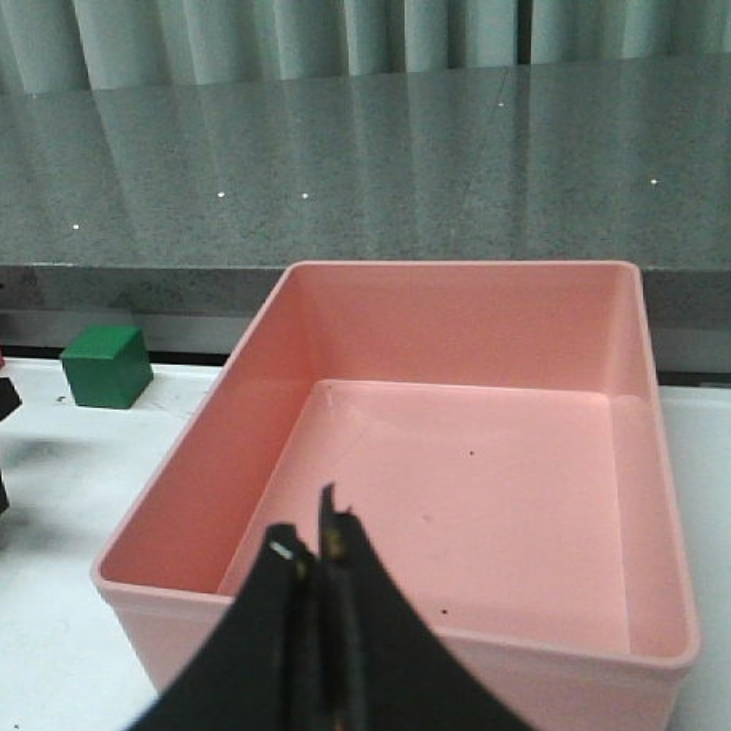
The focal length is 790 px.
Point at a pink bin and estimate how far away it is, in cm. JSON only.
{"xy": [474, 400], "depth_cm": 57.6}
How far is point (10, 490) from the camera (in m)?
0.57
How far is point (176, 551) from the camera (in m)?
0.41
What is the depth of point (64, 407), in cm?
64.6
